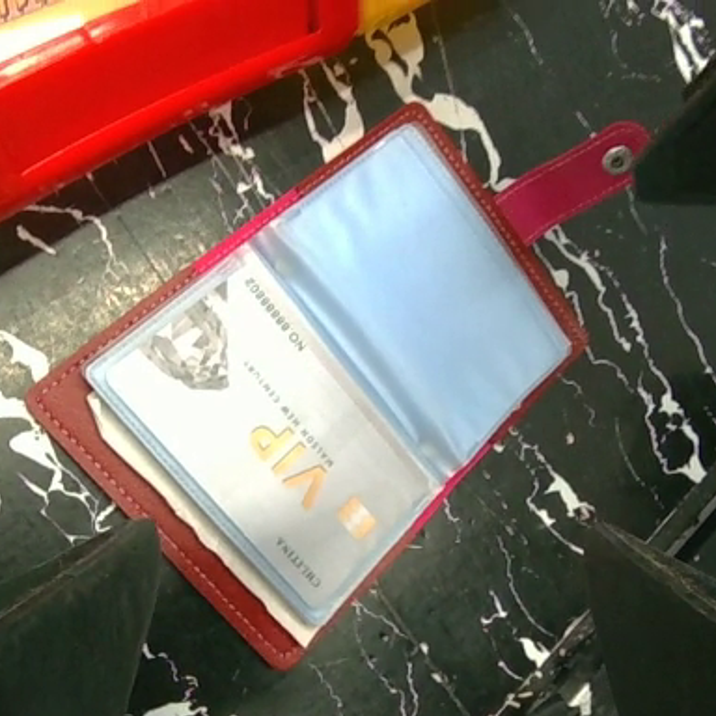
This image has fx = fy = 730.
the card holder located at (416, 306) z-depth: 228 millimeters
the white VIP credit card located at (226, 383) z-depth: 200 millimeters
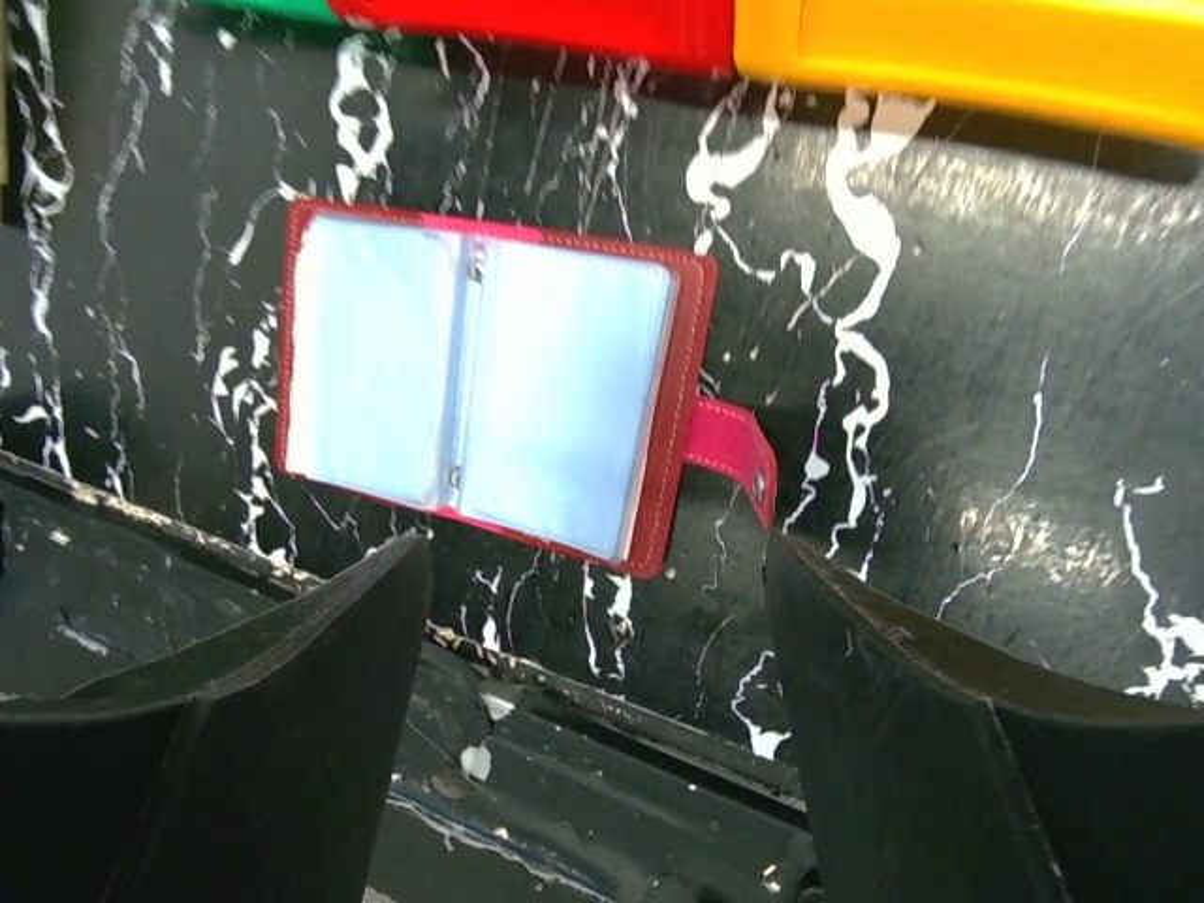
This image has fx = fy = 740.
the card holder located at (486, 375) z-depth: 247 millimeters
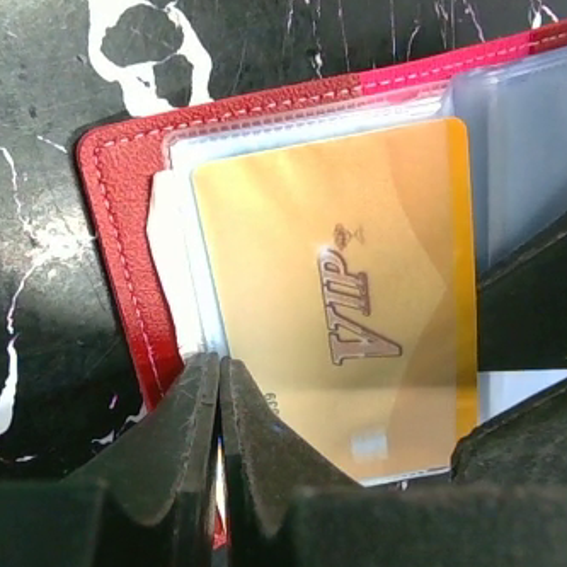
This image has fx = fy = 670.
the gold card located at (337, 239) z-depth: 136 millimeters
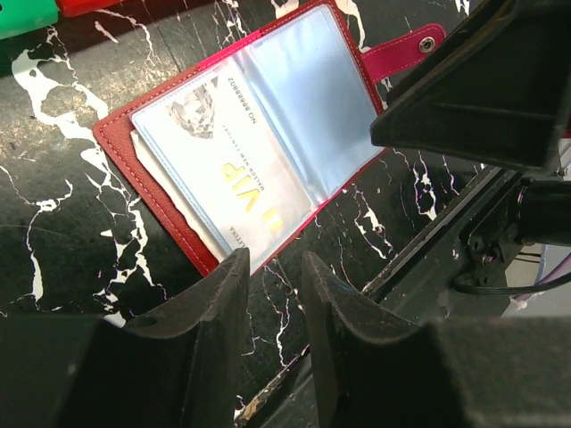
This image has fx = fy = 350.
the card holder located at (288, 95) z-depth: 189 millimeters
